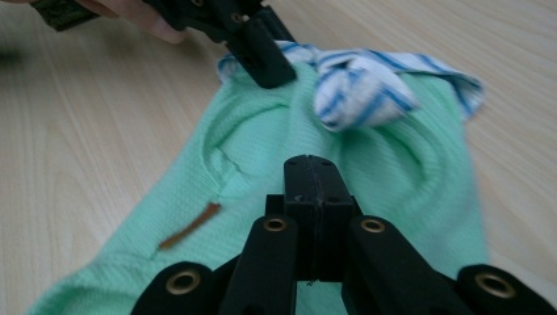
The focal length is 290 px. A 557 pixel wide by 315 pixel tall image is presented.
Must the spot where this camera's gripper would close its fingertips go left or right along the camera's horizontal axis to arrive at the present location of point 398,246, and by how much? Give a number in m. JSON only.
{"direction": "right", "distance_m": 0.017}

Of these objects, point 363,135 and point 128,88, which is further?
point 128,88

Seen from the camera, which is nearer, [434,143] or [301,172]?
[301,172]

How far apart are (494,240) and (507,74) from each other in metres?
0.109

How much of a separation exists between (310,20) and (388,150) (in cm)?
12.4

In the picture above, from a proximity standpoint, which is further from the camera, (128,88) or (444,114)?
(128,88)

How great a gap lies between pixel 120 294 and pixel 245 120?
0.339ft

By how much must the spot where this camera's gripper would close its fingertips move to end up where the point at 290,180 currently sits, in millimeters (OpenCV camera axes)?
(-5, 0, -27)

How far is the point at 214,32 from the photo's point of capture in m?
0.153

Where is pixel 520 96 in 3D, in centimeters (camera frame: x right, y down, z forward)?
(14.1, -3.5, 16.5)

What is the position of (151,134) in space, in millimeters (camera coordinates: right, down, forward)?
(-77, -14, 174)

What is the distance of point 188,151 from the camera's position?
15.4cm

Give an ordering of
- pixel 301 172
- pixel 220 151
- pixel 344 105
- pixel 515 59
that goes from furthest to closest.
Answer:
pixel 515 59
pixel 220 151
pixel 344 105
pixel 301 172

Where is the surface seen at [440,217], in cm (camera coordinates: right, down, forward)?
(6.4, 2.4, 11.2)

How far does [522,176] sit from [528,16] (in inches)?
5.21

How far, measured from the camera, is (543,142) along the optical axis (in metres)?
0.149

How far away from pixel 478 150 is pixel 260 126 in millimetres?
118

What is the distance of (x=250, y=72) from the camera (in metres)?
0.167

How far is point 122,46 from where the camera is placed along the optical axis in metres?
0.221

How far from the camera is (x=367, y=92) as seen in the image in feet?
0.435

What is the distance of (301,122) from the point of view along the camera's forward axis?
0.467 ft

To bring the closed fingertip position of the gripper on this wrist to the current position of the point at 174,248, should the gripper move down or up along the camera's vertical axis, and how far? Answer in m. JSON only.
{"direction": "down", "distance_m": 0.032}

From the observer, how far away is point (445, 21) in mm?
202

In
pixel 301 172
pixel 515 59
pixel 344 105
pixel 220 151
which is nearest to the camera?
pixel 301 172

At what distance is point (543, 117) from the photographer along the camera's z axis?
157 mm

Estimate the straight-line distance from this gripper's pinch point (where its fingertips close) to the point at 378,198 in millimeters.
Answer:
39
